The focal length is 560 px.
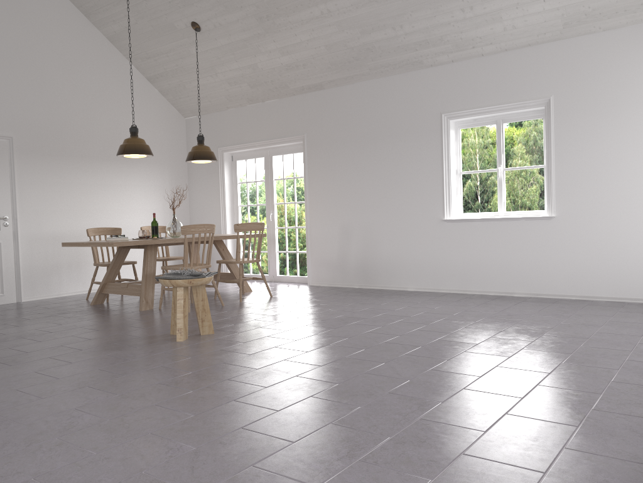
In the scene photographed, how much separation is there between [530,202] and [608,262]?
1.04 meters

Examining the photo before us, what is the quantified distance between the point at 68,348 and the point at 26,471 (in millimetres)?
2253

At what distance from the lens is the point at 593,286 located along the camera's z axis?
5597 millimetres

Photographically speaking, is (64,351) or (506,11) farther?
(506,11)

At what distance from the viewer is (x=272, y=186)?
8.33 metres

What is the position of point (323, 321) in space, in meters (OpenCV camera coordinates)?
(0.02, 0.71, 4.93)

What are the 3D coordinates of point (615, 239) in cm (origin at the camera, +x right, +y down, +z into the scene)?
(288, -2, 546)

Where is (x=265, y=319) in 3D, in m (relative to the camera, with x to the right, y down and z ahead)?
(-0.51, 0.72, 5.13)

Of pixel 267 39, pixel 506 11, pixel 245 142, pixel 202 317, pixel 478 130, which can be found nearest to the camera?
pixel 202 317

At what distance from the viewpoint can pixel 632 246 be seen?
5376 millimetres

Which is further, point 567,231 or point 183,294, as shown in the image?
point 567,231

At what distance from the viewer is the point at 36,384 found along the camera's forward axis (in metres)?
3.24

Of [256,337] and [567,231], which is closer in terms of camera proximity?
[256,337]

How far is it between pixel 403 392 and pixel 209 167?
6660 millimetres

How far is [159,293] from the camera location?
742cm

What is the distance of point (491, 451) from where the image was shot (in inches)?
82.9

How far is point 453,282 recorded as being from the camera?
21.3 ft

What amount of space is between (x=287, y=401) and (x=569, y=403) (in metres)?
1.34

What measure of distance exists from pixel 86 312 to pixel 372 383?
4011 millimetres

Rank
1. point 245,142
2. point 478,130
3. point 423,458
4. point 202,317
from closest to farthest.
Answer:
point 423,458 → point 202,317 → point 478,130 → point 245,142

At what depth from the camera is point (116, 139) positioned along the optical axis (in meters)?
8.11

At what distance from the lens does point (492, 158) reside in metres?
6.35

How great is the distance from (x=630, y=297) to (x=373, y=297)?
2584 millimetres
